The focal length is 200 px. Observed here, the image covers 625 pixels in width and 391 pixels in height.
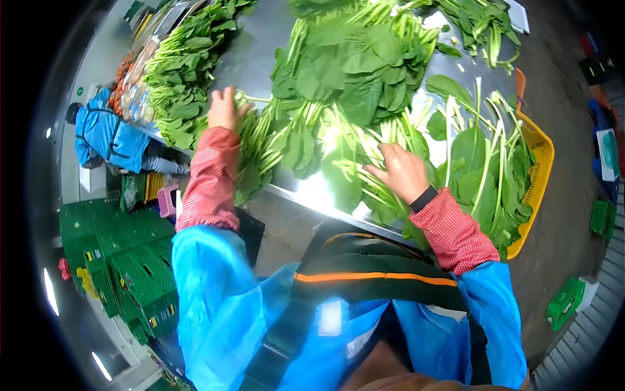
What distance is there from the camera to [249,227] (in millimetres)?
1452

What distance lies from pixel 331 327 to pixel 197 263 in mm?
188

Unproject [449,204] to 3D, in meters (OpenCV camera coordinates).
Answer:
(0.195, 0.017, 0.300)

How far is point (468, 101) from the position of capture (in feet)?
1.383

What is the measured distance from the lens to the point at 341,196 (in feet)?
1.628

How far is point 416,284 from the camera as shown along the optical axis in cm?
23.1

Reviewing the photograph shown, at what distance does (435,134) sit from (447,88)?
14.5 centimetres

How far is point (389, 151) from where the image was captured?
356 mm

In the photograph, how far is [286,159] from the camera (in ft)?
1.601

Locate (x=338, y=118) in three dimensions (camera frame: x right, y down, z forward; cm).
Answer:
(0.9, -19.2, 48.6)

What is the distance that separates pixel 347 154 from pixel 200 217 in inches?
14.17

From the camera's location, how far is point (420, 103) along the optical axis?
0.507m

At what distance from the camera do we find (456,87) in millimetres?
422

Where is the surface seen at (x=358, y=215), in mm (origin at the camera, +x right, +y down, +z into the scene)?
(64, 57, 531)

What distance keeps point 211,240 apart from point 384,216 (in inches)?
15.56

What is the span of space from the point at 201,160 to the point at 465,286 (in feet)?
1.721

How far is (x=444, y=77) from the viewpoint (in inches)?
16.74

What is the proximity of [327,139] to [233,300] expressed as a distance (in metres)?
0.435
